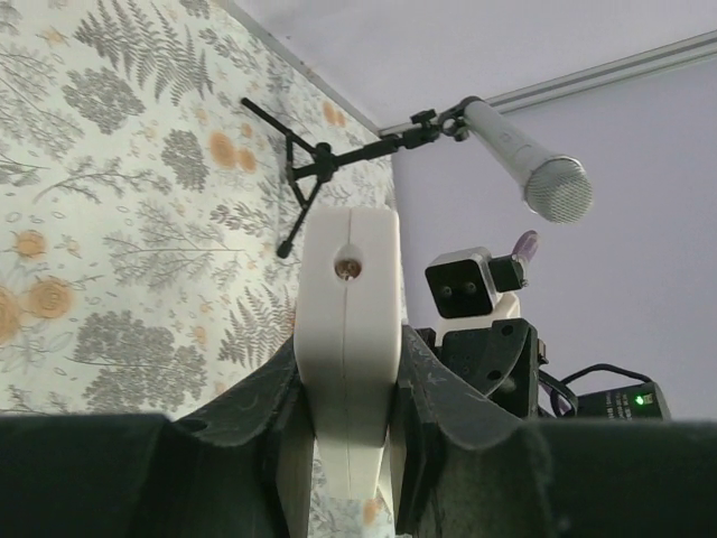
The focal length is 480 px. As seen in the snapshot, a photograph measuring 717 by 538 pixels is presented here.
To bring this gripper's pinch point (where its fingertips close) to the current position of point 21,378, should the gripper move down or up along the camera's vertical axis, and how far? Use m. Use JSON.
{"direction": "down", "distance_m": 0.050}

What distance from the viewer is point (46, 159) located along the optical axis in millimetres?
348

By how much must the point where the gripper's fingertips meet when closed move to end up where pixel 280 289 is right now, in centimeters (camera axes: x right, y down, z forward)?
(-9.3, 0.5, 43.0)

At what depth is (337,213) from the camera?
0.346 feet

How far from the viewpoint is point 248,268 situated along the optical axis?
53.1 cm

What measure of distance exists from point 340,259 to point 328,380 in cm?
2.5

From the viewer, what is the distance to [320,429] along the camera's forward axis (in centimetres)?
12.1

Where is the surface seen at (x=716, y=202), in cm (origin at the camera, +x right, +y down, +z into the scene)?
(56.8, -10.6, 74.9)

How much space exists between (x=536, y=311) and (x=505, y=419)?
2.739 ft

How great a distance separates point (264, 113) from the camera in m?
0.571

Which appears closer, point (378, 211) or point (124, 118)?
point (378, 211)

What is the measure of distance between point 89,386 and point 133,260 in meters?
0.106

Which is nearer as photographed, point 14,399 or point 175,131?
point 14,399

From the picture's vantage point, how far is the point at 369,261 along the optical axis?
0.330 ft

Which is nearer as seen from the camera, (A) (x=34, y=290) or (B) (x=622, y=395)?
(B) (x=622, y=395)

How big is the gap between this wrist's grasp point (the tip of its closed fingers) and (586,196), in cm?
27.1

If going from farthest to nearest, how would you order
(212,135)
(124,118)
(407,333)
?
(212,135) > (124,118) > (407,333)

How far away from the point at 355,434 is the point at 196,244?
0.384m

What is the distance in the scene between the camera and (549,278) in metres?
0.854

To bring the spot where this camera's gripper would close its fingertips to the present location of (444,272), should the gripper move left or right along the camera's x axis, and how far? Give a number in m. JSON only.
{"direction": "right", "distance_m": 0.058}

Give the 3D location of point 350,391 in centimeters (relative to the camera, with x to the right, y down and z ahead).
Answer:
(-0.2, 2.7, 10.5)

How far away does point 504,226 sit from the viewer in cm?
90.2

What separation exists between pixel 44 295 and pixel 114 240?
0.239 ft

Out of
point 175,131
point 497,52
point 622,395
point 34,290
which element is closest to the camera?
point 622,395

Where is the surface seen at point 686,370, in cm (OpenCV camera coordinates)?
(51.7, 16.0, 74.4)

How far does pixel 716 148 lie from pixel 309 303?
2.962 feet

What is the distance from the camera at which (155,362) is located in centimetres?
40.5
